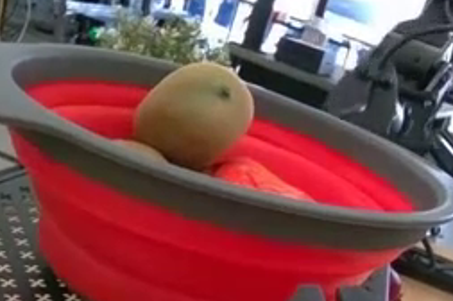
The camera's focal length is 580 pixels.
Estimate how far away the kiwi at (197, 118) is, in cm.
27.5
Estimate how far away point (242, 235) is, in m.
0.174
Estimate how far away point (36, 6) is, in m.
4.500
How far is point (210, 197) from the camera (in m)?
0.167
